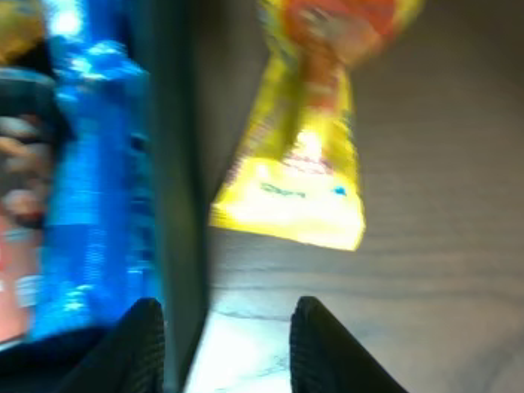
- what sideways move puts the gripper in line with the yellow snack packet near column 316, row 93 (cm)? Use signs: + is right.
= 3.6
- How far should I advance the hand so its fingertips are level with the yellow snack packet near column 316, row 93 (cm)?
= 11.2
